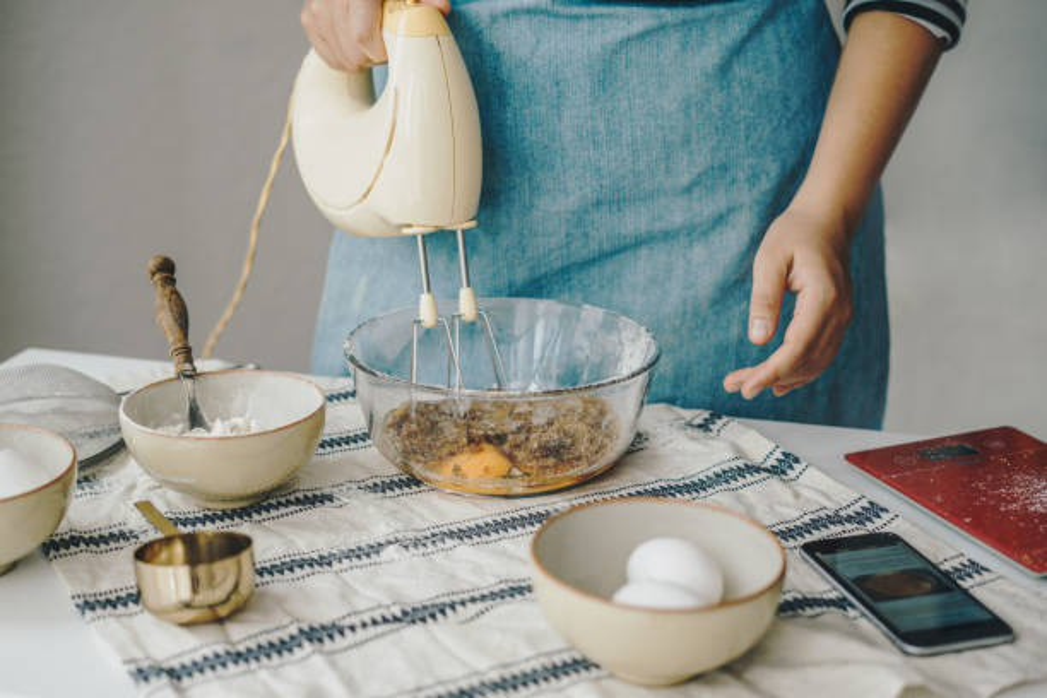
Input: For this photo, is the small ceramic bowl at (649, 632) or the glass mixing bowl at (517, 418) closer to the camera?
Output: the small ceramic bowl
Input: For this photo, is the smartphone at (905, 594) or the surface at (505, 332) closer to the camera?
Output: the smartphone at (905, 594)
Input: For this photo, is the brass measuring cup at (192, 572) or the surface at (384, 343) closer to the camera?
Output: the brass measuring cup at (192, 572)
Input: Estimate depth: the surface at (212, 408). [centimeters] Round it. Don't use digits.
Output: one hundred ten centimetres
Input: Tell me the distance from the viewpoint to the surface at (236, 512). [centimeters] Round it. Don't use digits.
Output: one hundred one centimetres
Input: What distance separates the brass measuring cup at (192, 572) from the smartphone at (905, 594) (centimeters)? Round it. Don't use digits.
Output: forty-two centimetres
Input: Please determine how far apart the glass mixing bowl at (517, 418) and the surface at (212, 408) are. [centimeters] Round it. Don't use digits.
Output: twenty-four centimetres
